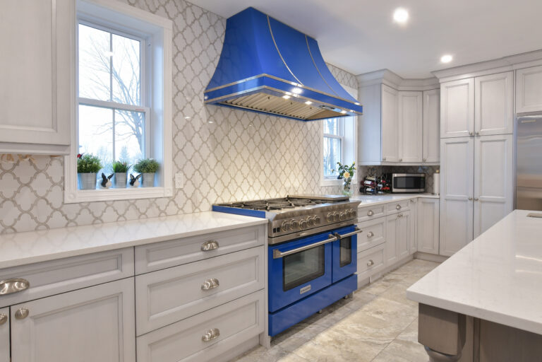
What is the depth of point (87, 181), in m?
2.064
